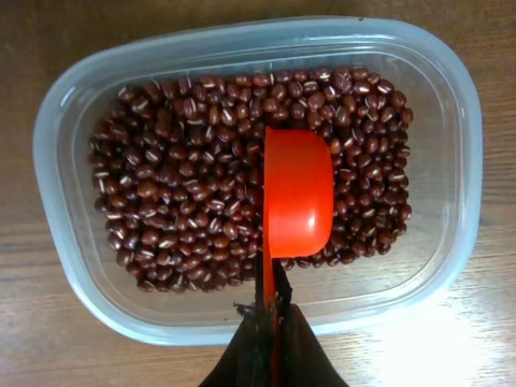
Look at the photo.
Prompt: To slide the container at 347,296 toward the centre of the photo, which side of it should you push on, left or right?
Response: right

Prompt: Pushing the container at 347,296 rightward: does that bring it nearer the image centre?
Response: no

